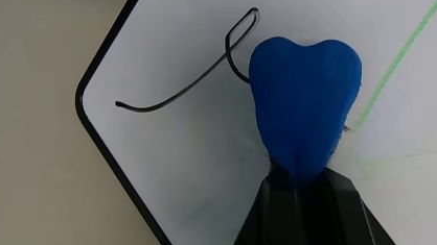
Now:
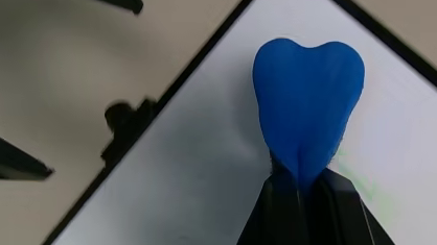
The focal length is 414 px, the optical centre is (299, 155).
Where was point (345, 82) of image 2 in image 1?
moved
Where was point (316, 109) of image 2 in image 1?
moved
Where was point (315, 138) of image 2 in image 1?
moved
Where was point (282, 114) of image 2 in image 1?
moved
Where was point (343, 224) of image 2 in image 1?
on the gripper
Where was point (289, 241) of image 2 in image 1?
on the gripper
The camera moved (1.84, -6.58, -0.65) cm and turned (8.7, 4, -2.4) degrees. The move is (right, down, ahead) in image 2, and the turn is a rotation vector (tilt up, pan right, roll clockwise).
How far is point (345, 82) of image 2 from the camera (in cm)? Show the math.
Match in image 1: it moved, so can't triangulate
Depth ≈ 12.3 cm
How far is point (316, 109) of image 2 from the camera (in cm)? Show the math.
Match in image 1: it moved, so can't triangulate
Depth ≈ 12.3 cm
